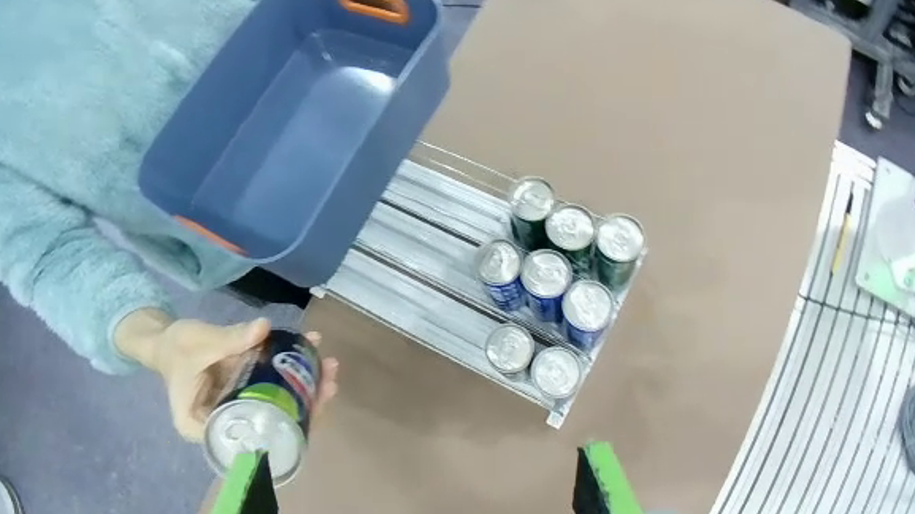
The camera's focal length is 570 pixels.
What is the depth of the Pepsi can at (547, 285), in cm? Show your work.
True span: about 4.5 cm
Edge pixels: (522, 279), (565, 290)
Span in pixels = sqrt((565 - 522)^2 + (290 - 279)^2) = 44 px
Depth = focal length * true span / span in pixels = 570 * 4.5 / 44 = 58.3 cm
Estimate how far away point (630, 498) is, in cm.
11.5
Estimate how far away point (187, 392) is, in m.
0.381
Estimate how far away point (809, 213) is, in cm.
65.7
